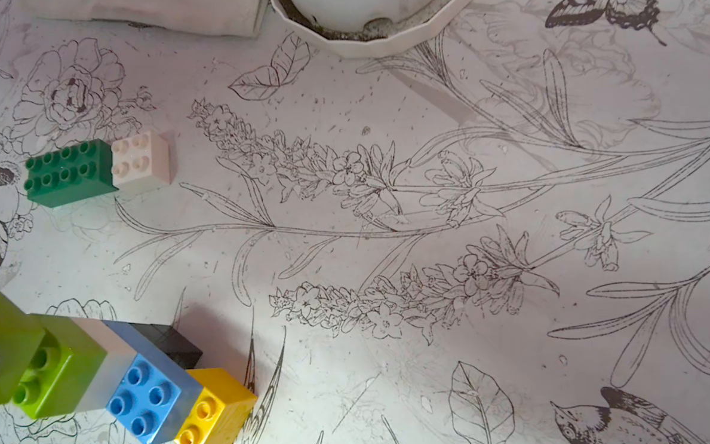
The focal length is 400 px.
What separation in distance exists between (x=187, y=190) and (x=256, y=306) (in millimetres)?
99

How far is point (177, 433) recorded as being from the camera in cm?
20.3

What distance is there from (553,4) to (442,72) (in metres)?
0.077

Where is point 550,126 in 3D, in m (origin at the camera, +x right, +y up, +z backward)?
(0.116, 0.052, -0.248)

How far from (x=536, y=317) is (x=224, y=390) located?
0.590 ft

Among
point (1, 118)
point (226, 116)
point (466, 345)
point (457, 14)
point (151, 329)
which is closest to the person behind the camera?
point (466, 345)

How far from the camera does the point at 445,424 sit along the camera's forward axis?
214 mm

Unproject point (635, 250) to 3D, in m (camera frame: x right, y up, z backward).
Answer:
(0.151, -0.015, -0.218)

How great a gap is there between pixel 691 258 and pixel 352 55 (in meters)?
0.229

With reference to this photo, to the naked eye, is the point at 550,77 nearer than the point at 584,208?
No

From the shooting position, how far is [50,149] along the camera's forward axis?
13.20 inches

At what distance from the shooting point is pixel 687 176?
0.223 meters

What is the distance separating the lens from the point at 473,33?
27.6 centimetres

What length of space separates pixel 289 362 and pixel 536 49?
0.779 ft

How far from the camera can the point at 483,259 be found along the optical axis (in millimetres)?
234

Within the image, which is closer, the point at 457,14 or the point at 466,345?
the point at 466,345

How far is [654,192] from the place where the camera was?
224 millimetres

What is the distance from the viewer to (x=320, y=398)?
23.2 centimetres

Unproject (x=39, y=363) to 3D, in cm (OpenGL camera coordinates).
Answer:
(-13.4, -5.6, -16.5)

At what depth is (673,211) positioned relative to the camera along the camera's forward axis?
0.219 meters

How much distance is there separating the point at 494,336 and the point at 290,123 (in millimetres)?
187

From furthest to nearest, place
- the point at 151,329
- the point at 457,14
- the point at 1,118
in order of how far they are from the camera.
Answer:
the point at 1,118
the point at 457,14
the point at 151,329

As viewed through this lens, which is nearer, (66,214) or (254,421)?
(254,421)
